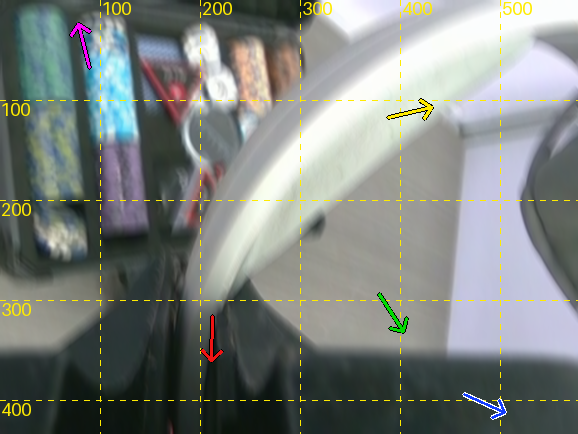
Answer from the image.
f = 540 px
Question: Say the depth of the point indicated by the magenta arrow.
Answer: Estimated at 39.2 centimetres.

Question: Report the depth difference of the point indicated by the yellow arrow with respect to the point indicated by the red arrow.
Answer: The gap is 2.9 centimetres.

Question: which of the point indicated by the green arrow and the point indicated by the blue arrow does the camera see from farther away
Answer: The point indicated by the green arrow, I'd say.

